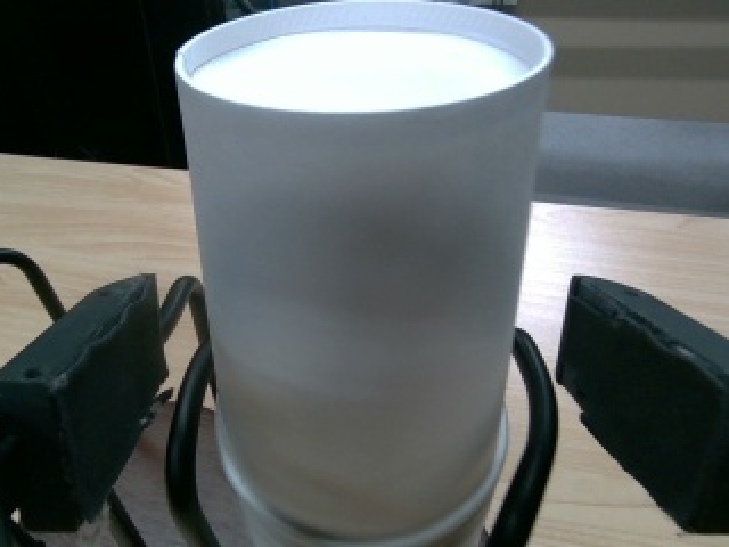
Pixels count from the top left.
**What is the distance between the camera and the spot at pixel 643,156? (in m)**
1.935 metres.

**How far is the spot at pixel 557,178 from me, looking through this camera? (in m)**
1.816 metres.

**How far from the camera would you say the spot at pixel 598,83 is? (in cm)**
135.6 centimetres.

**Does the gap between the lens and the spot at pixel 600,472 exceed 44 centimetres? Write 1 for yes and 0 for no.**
0

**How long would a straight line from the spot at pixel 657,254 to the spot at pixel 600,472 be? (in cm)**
19.6 centimetres.

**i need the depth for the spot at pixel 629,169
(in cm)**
185.5 centimetres.

